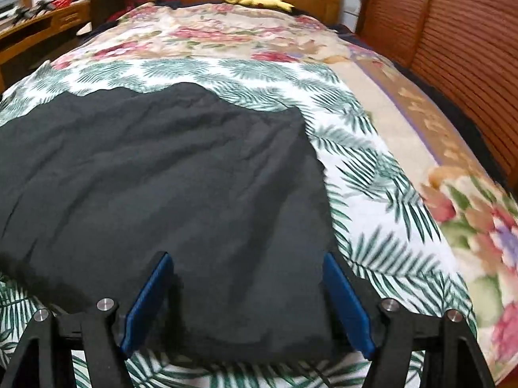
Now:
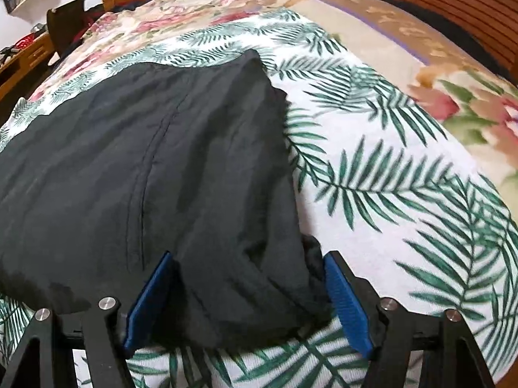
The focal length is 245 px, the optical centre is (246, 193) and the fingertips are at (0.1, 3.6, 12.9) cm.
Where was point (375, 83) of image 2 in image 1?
[395, 175]
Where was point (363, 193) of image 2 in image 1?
[371, 271]
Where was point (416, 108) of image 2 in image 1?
[422, 208]
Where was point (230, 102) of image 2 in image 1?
[287, 171]
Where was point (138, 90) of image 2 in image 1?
[194, 118]
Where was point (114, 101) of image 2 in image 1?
[168, 120]
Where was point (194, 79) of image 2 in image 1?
[249, 125]
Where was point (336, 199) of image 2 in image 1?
[351, 272]
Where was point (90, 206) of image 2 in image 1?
[154, 232]
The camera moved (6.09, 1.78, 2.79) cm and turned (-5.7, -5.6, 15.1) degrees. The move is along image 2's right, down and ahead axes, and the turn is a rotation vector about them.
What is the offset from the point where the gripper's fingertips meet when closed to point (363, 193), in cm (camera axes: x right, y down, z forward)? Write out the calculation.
In image 1: (371, 271)
Lens distortion: too large to triangulate
Depth by eye ≈ 14.8 cm
Right of the camera ≈ 7.7 cm
Down from the camera ≈ 0.0 cm
Offset = (right, down, depth) − fingertips = (7.7, 0.0, 14.8) − (0.1, 3.6, 12.9) = (7.6, -3.6, 1.9) cm
Between the fingers? no
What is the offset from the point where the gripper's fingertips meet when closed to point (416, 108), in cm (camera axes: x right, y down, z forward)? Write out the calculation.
In image 1: (422, 208)
Lens distortion: too large to triangulate
Depth by eye ≈ 17.3 cm
Right of the camera ≈ 15.4 cm
Down from the camera ≈ -7.7 cm
Offset = (right, down, depth) − fingertips = (15.4, -7.7, 17.3) − (0.1, 3.6, 12.9) = (15.3, -11.3, 4.4) cm
Between the fingers? no
